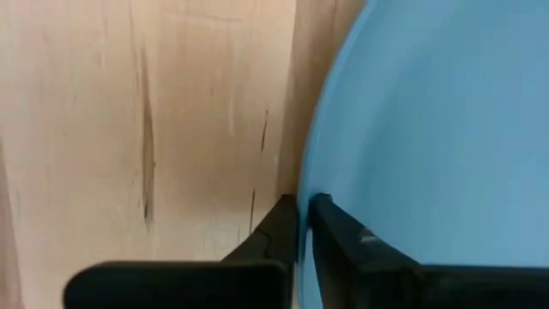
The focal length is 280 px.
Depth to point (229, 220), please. It's about 99 millimeters away.
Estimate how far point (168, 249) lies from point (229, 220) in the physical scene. Straight line: 24 millimeters.
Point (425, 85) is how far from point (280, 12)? Roughly 57 millimeters in a straight line.
